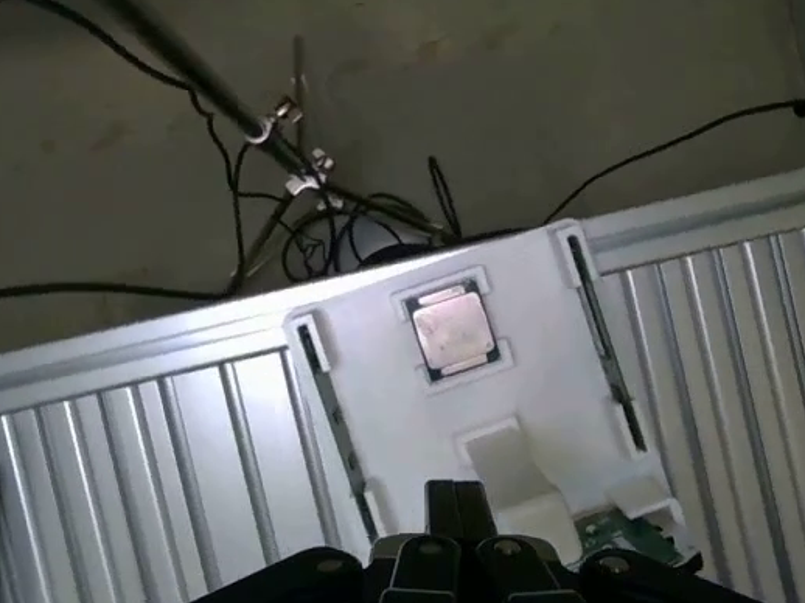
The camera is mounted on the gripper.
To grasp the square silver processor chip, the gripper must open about 4.4 centimeters.
